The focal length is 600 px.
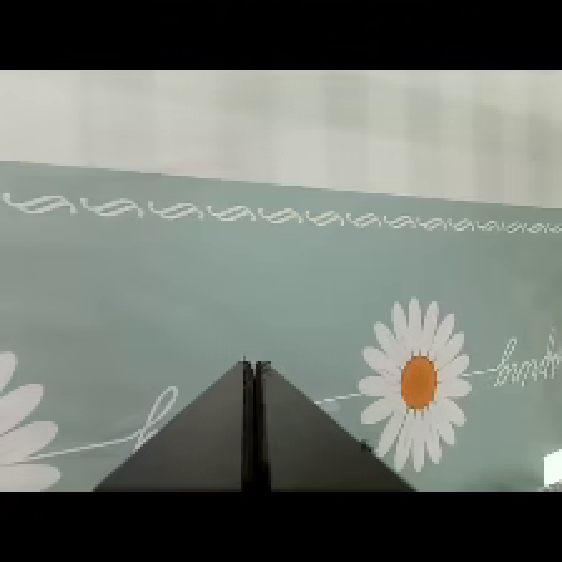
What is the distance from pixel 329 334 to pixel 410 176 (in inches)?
5.36

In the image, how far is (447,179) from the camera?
18.05 inches

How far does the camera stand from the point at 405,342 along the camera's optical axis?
0.425 m

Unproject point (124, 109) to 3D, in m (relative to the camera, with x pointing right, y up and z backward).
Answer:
(-0.070, 0.092, -0.305)

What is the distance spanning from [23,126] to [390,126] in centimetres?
25.0

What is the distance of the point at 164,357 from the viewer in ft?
1.030

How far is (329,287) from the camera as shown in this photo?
0.384m

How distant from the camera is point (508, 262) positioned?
1.649ft

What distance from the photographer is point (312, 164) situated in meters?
0.378

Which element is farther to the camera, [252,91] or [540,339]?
[540,339]

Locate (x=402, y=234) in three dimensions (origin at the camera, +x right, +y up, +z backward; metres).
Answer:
(0.100, 0.040, -0.426)

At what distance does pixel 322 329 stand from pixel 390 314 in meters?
0.063

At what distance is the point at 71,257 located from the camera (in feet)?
0.940

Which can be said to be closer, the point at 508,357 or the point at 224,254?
the point at 224,254

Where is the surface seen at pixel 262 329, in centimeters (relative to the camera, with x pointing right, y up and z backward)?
(0.0, -2.3, -35.2)

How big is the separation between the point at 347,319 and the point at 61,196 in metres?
0.196

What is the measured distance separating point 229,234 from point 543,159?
34.6cm

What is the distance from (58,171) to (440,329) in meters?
0.294

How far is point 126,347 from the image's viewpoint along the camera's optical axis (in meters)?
0.302

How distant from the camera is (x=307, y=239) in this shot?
374 millimetres
